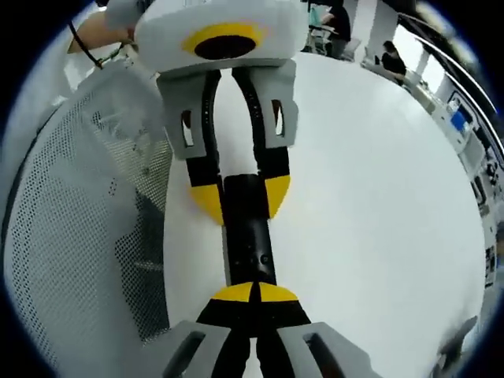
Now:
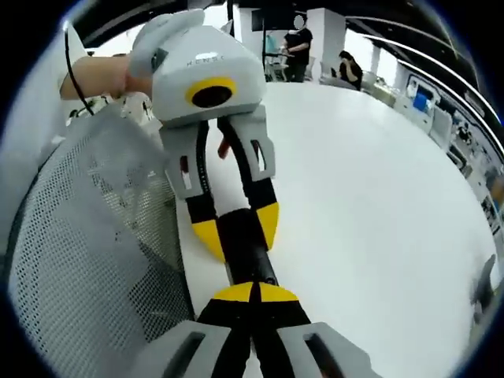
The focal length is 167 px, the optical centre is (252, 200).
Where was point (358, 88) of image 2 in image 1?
[400, 83]
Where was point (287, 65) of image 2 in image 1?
[328, 41]
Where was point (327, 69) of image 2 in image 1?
[371, 56]
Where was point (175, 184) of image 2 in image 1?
[174, 142]
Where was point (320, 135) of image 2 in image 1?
[349, 117]
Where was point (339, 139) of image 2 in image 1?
[368, 127]
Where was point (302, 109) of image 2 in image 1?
[336, 86]
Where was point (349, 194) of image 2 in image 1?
[363, 187]
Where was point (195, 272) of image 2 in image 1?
[186, 232]
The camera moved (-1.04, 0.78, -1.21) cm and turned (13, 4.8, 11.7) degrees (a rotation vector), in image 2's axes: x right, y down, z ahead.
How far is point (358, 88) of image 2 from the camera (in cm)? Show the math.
In image 1: (400, 83)
Lens distortion: too large to triangulate
Depth ≈ 150.1 cm
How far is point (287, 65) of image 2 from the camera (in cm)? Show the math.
In image 1: (328, 41)
Lens distortion: too large to triangulate
Depth ≈ 153.3 cm
